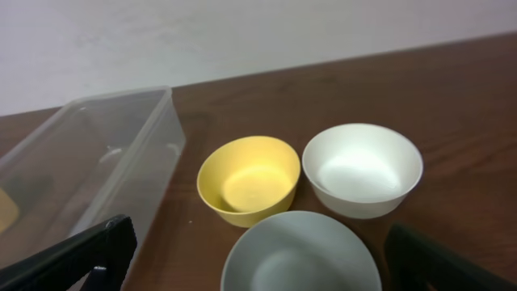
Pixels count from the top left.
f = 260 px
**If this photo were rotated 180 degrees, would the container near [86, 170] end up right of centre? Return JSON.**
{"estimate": "yes"}

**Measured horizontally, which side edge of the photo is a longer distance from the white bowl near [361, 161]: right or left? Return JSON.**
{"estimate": "left"}

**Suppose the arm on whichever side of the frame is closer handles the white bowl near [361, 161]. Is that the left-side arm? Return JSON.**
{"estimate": "no"}

